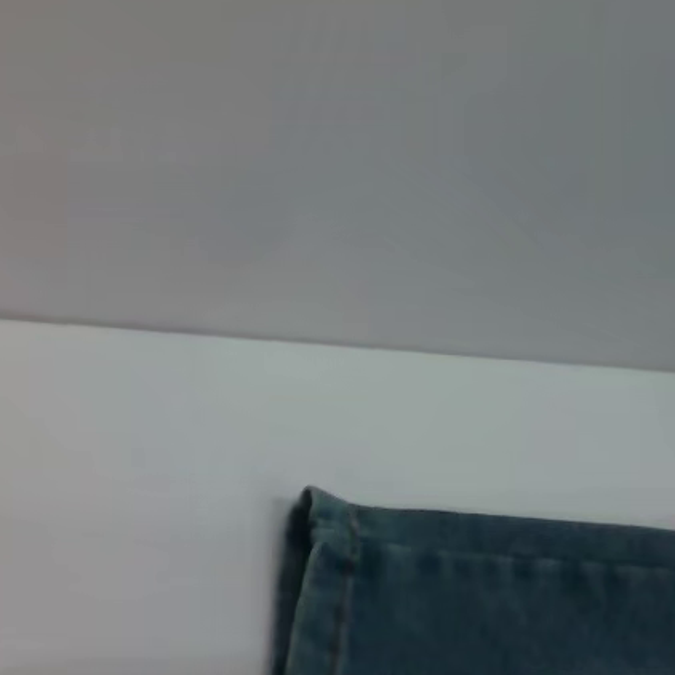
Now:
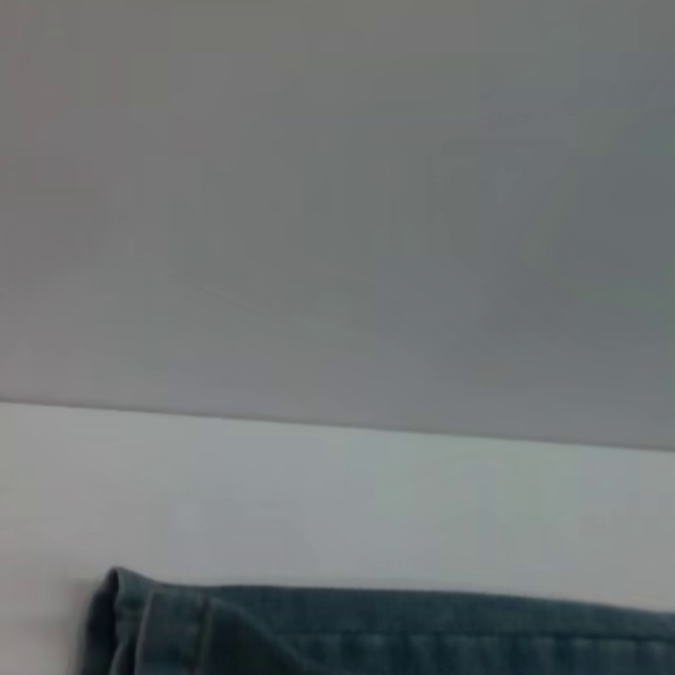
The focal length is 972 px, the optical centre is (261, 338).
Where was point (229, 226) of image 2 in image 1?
[482, 192]
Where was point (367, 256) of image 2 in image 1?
[606, 213]
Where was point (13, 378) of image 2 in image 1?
[296, 329]
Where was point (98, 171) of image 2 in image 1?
[374, 152]
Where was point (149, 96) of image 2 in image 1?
[419, 88]
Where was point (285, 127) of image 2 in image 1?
[534, 104]
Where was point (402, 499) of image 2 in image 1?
[641, 435]
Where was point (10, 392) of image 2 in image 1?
[293, 342]
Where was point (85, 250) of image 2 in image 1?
[360, 218]
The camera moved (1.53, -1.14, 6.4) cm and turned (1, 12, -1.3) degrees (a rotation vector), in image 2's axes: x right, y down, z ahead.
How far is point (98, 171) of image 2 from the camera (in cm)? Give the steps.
Match in image 1: (374, 152)
Lens distortion: small
With the camera's turn undone = (374, 152) rotated by (-1, -12, 1.3) degrees = (174, 170)
Parallax in x = 174 - 98 = 76 px
Pixels from centre = 174 - 261 = -87 px
Depth = (focal length · move right - pixels from centre · move ahead) / parallax = (972 · 1.53 - (-87) · 6.4) / 76 = (1487.16 - (-556.8)) / 76 = 2043.96 / 76 = 26.9 cm
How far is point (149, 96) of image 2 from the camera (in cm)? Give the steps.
Match in image 1: (419, 88)
Lens distortion: small
With the camera's turn undone = (419, 88) rotated by (-1, -12, 1.3) degrees = (219, 110)
Parallax in x = 219 - 149 = 70 px
Pixels from centre = 219 - 261 = -42 px
Depth = (focal length · move right - pixels from centre · move ahead) / parallax = (972 · 1.53 - (-42) · 6.4) / 70 = (1487.16 - (-268.8)) / 70 = 1755.96 / 70 = 25.1 cm
